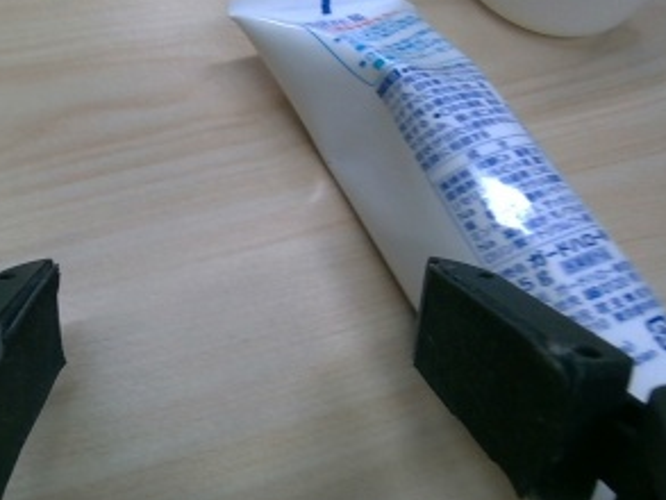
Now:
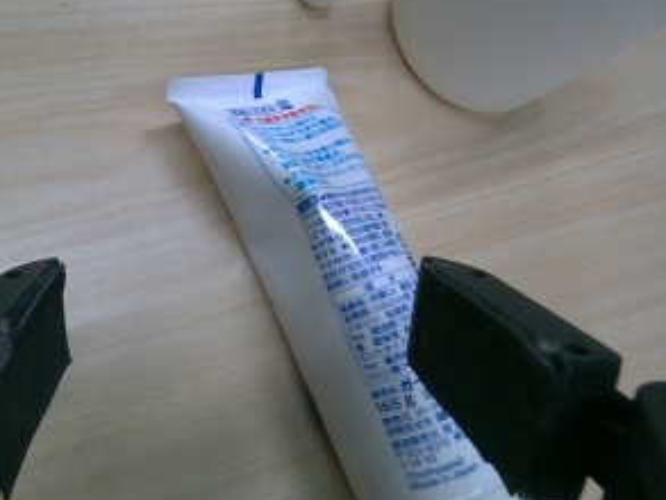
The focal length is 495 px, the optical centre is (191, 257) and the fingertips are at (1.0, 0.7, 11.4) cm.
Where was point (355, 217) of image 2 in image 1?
[448, 86]
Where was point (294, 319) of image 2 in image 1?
[384, 220]
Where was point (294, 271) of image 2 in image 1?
[380, 165]
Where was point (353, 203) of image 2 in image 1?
[444, 75]
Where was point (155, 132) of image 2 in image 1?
[223, 65]
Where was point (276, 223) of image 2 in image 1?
[355, 118]
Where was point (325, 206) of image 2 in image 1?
[410, 78]
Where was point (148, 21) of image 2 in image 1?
out of view
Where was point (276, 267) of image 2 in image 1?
[361, 173]
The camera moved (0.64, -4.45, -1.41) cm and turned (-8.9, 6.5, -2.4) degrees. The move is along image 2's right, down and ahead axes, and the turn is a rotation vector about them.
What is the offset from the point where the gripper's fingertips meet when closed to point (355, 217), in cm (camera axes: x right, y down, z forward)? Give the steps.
In image 1: (448, 86)
Lens distortion: small
Without the rotation = (448, 86) rotated by (8.9, -6.5, 2.4) degrees = (403, 16)
Disparity in y = 16 - 217 = -201 px
Pixels from centre = 16 - 257 = -241 px
Depth = (focal length · move down - pixels from centre · move ahead) / disparity = (495 · (-4.45) - (-241) · (-1.41)) / (-201) = (-2202.75 - 339.81) / (-201) = -2542.56 / (-201) = 12.6 cm
Right of the camera = (x - centre x) · depth / focal length = (355 - 191) · 12.6 / 495 = 4.2 cm
Down from the camera = (y - centre y) · depth / focal length = (217 - 257) · 12.6 / 495 = -1.0 cm
Offset = (right, down, depth) - fingertips = (4.2, -1.0, 12.6) - (1.0, 0.7, 11.4) = (3.2, -1.7, 1.2) cm
Would closing now pinch that exact spot? no
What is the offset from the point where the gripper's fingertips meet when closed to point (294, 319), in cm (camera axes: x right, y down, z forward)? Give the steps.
In image 1: (384, 220)
Lens distortion: small
Without the rotation = (384, 220) rotated by (8.9, -6.5, 2.4) degrees = (328, 151)
Disparity in y = 151 - 319 = -168 px
Pixels from centre = 151 - 257 = -106 px
Depth = (focal length · move down - pixels from centre · move ahead) / disparity = (495 · (-4.45) - (-106) · (-1.41)) / (-168) = (-2202.75 - 149.46) / (-168) = -2352.21 / (-168) = 14.0 cm
Right of the camera = (x - centre x) · depth / focal length = (294 - 191) · 14.0 / 495 = 2.9 cm
Down from the camera = (y - centre y) · depth / focal length = (319 - 257) · 14.0 / 495 = 1.8 cm
Offset = (right, down, depth) - fingertips = (2.9, 1.8, 14.0) - (1.0, 0.7, 11.4) = (1.9, 1.1, 2.6) cm
Would closing now pinch that exact spot? no
